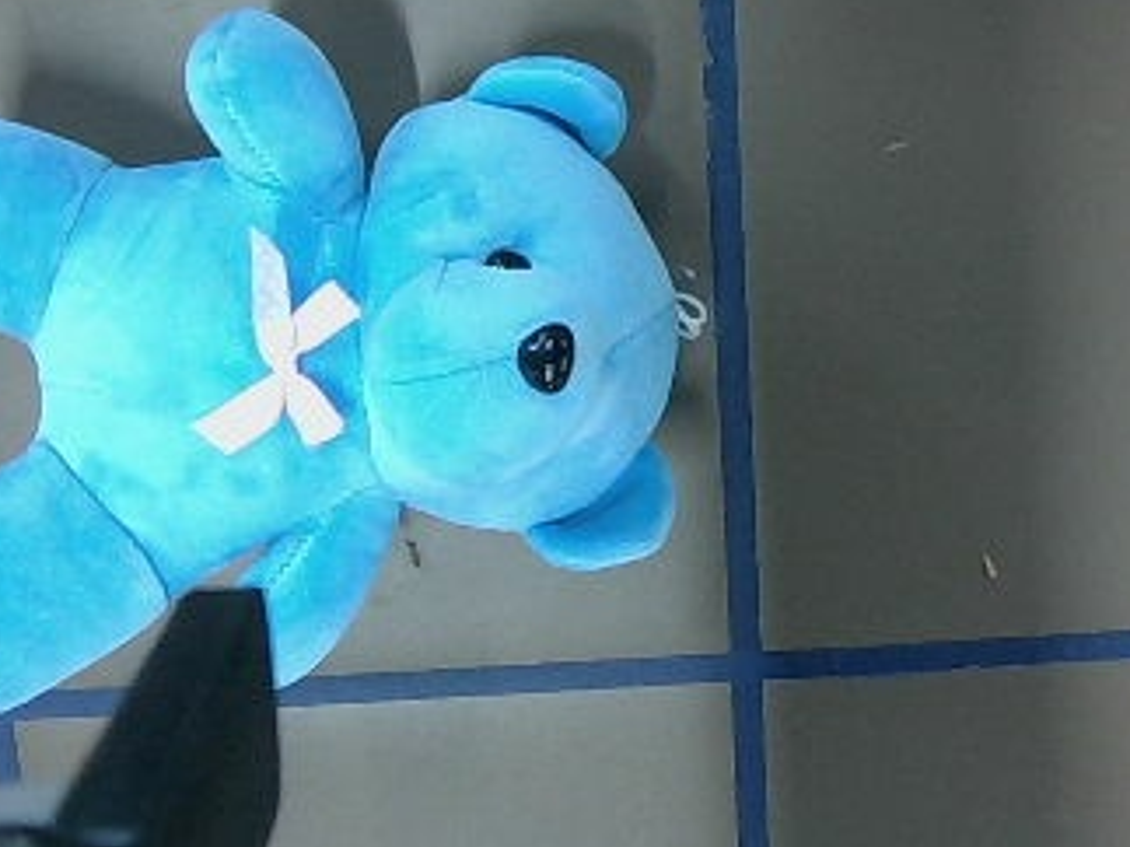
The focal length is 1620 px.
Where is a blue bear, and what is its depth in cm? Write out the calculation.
Location: (323, 355)
Endpoints: (186, 60), (355, 609)
Size in the image = √((355 - 186)² + (609 - 60)²) = 574 px
Real size ≈ 15.1 cm
Depth = focal length · real size / size in the image = 1620 · 15.1 / 574 = 42.6 cm
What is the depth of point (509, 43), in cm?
46.3
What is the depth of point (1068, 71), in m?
0.467
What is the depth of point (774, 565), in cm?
48.7
